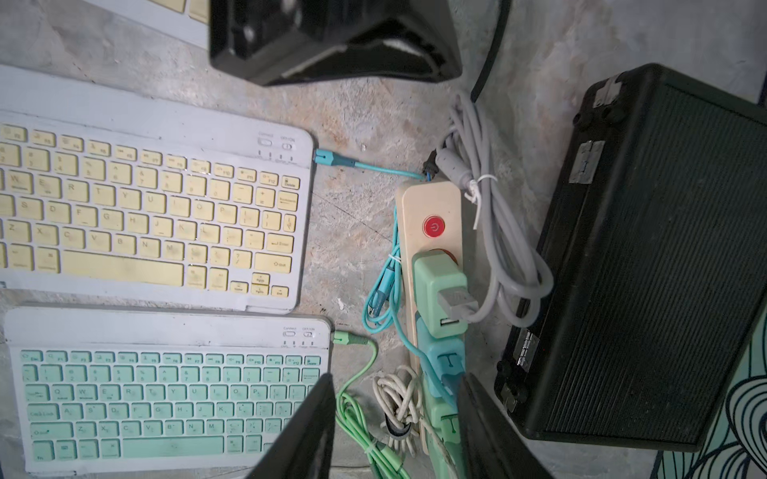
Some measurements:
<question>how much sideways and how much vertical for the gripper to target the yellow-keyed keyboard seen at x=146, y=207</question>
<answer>left by 193 mm / up by 13 mm</answer>
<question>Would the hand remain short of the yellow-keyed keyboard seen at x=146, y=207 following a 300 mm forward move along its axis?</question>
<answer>no</answer>
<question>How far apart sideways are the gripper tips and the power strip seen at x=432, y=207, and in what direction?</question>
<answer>right by 31 mm</answer>
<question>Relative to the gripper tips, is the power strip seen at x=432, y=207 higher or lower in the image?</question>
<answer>higher</answer>
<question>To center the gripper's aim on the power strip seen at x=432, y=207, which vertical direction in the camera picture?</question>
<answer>up</answer>
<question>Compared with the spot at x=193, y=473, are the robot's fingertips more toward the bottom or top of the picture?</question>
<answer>top</answer>
